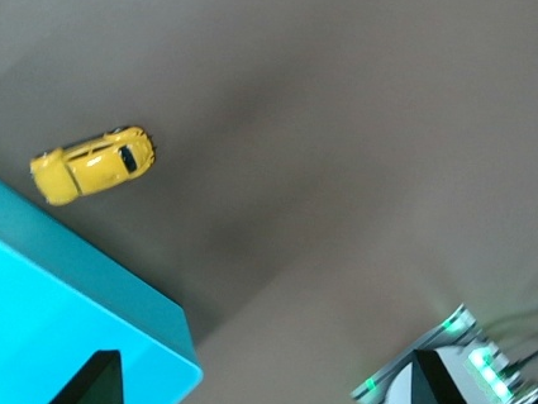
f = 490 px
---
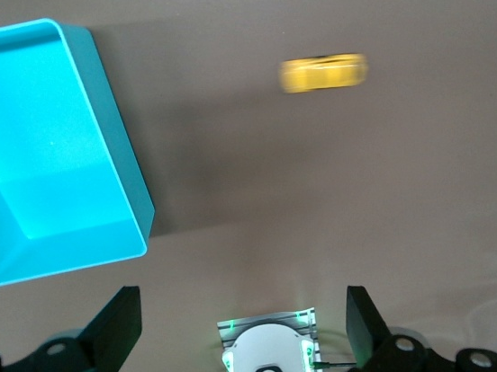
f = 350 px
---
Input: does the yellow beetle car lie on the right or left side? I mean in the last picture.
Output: right
